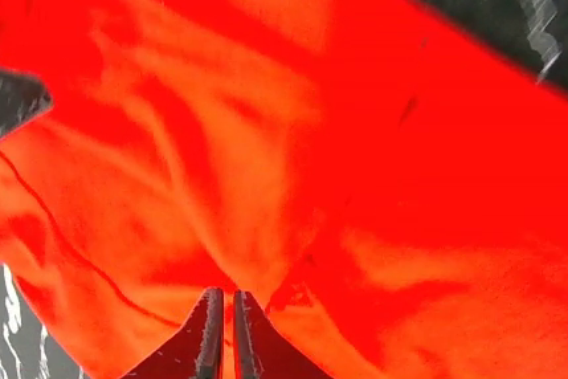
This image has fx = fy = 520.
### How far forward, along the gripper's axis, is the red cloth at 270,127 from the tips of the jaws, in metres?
0.075 m

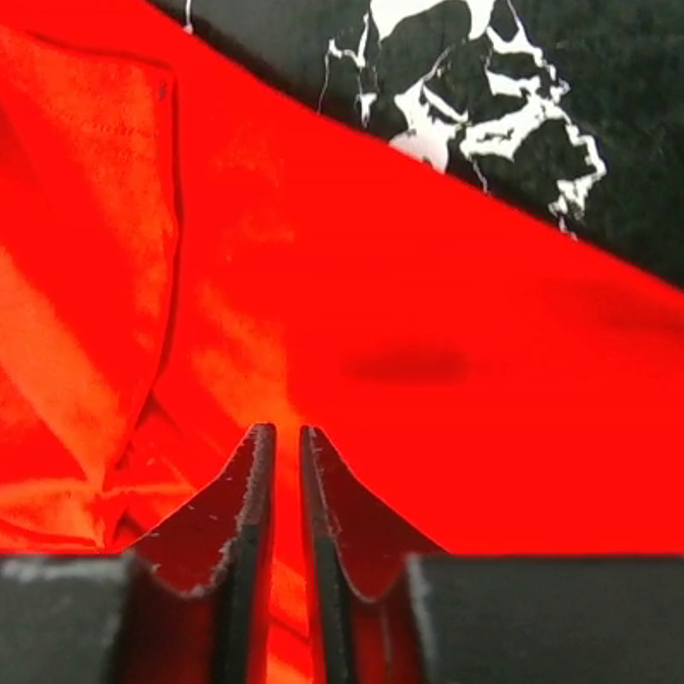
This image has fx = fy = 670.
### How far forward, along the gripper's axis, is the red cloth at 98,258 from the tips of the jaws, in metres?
0.060 m

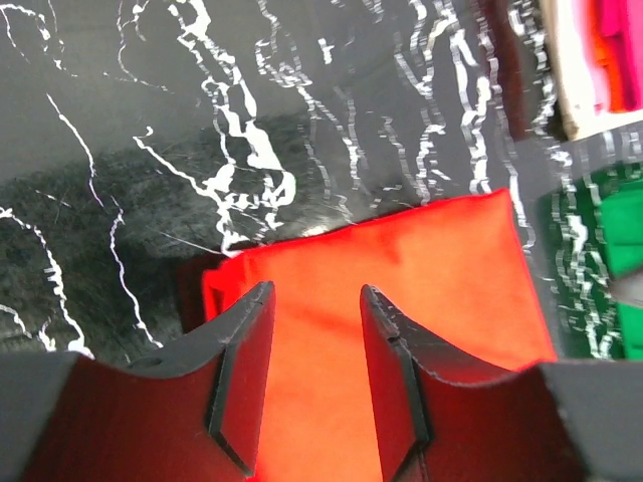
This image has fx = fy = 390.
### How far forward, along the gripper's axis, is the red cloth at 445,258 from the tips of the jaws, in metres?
0.086 m

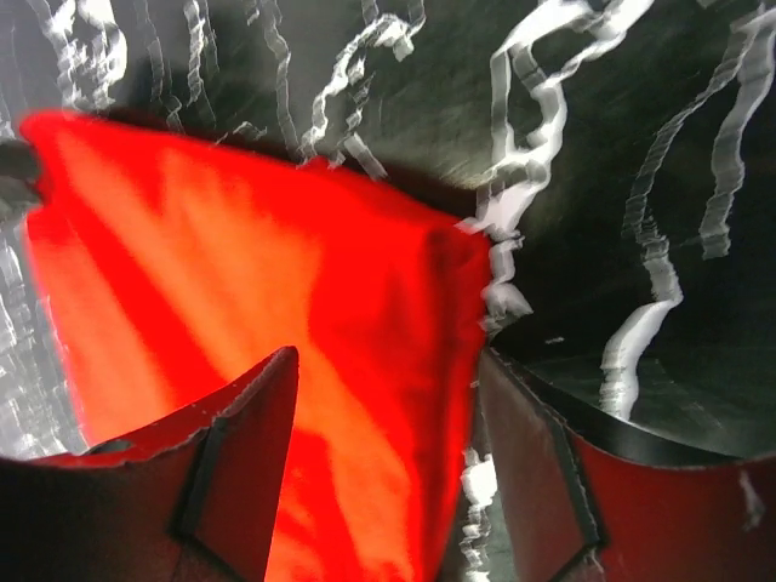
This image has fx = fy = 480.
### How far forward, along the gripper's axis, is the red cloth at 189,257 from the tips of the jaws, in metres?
0.052 m

